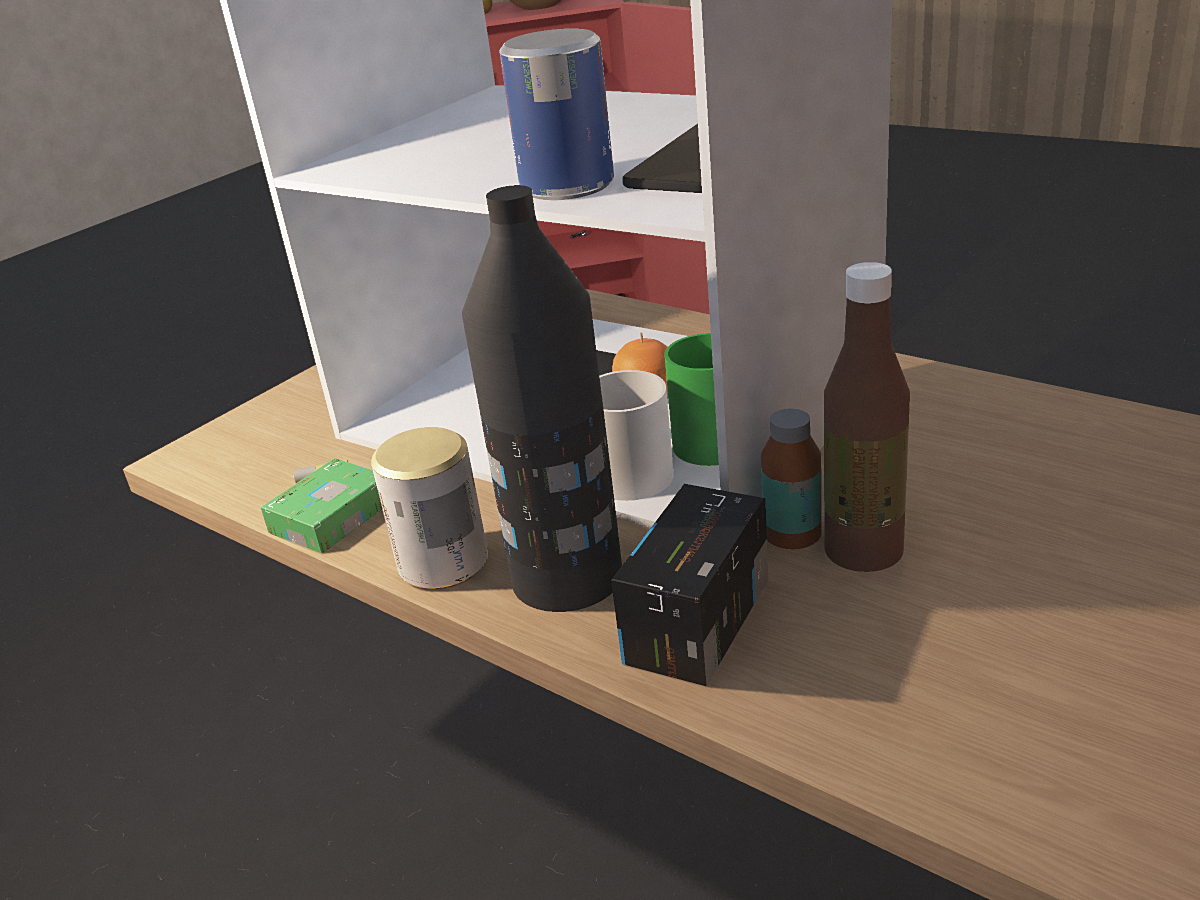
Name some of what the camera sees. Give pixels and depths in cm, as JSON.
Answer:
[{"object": "can", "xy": [430, 507], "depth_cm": 84.5}, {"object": "mug", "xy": [637, 433], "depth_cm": 92.1}]

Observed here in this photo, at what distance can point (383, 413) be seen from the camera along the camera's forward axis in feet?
3.729

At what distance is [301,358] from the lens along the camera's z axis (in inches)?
108.85

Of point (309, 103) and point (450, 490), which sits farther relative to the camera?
point (309, 103)

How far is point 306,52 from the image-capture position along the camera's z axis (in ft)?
3.217

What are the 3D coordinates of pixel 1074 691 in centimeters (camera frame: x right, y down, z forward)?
(30.5, 15.5, 72.3)

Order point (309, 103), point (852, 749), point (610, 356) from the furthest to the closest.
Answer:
point (610, 356), point (309, 103), point (852, 749)

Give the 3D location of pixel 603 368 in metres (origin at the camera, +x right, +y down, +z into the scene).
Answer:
(0.004, -0.083, 1.152)

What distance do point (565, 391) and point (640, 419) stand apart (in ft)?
0.553

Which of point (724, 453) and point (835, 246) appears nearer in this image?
point (724, 453)

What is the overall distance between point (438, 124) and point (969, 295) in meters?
1.894

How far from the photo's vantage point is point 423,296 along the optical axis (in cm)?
117.1

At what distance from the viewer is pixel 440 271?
1.185 m

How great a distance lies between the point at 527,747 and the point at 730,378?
2.965 ft

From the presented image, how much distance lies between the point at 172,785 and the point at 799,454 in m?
1.149

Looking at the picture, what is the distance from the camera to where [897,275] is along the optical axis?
2810 millimetres

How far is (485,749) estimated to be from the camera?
1574 mm

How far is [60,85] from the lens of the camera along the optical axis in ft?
12.114
